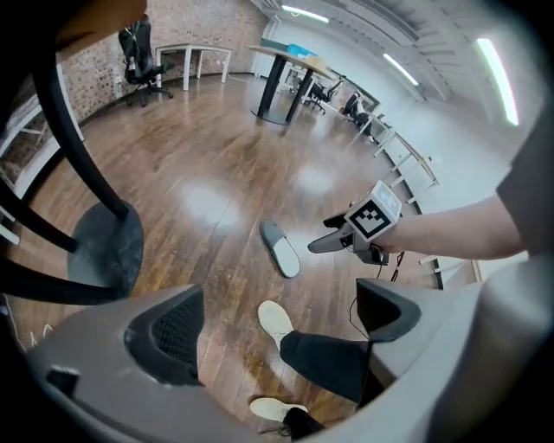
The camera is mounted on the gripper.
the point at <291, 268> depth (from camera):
635 mm.
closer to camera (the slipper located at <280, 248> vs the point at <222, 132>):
The slipper located at <280, 248>.
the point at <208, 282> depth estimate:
496 mm.
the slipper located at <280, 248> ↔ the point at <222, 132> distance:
1124 mm.
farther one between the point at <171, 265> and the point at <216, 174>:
The point at <216, 174>.
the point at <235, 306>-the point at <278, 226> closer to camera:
The point at <235, 306>.
